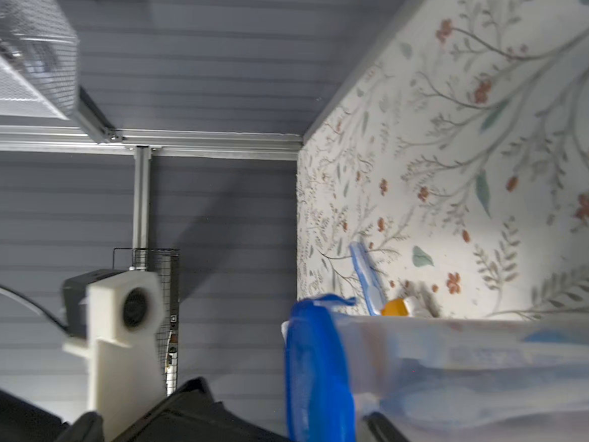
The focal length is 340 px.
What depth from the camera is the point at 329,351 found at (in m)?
0.133

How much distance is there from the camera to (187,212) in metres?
0.798

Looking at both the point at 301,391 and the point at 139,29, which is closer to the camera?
the point at 301,391

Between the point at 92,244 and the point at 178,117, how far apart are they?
352 mm

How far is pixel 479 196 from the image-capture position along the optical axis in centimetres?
27.1

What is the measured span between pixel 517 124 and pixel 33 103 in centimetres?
40.5

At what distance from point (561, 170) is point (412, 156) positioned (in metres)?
0.147

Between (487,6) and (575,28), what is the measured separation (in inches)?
3.02

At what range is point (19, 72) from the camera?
248 mm

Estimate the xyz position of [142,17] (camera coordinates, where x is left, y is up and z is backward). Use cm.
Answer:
(18.8, 23.3, -39.9)

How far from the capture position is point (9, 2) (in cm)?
24.1

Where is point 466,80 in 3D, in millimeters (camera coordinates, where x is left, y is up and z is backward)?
(-126, 98, -288)

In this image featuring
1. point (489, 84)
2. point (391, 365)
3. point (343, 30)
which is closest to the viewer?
point (391, 365)

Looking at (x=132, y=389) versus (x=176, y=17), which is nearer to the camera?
(x=132, y=389)

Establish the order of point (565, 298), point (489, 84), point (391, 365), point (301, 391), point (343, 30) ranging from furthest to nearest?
point (343, 30)
point (489, 84)
point (565, 298)
point (301, 391)
point (391, 365)

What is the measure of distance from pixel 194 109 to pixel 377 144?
0.403m

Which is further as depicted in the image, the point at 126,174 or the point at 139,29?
the point at 126,174

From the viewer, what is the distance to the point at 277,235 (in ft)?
2.756

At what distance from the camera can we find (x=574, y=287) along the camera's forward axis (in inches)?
8.09

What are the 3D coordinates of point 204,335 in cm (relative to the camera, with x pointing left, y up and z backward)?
(22.0, -25.6, -77.9)

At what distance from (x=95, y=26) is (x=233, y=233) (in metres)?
0.497

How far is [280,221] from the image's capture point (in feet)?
2.773

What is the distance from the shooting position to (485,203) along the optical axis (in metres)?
0.266
